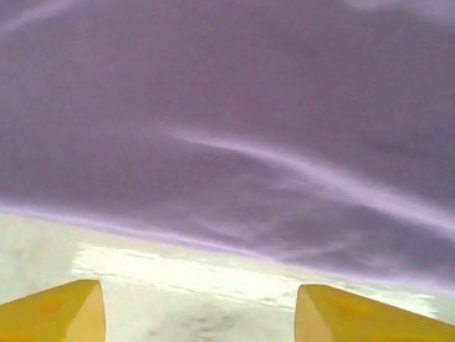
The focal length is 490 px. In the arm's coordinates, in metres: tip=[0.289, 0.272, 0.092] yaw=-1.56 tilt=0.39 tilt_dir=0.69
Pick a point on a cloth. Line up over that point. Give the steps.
Cloth: pixel (290, 40)
Going straight down, the gripper lands at: (259, 194)
Error right in the image ~ 0.010 m
Error up in the image ~ 0.052 m
Image right, in the arm's axes = (cos(yaw), sin(yaw)) = (cos(-1.56), sin(-1.56)) = (0.011, -1.000)
Image up, in the arm's axes = (-sin(yaw), cos(yaw)) = (1.000, 0.011)
Move = error right * image right + error up * image up = 0.010 * (0.011, -1.000) + 0.052 * (1.000, 0.011) = (0.052, -0.009) m
New position = tip + move = (0.289, 0.272) + (0.052, -0.009) = (0.341, 0.263) m
Distance to move = sqrt(0.052**2 + (-0.009)**2) = 0.053 m
Already lined up (within 0.02 m)? 0.053 >= 0.02, so no
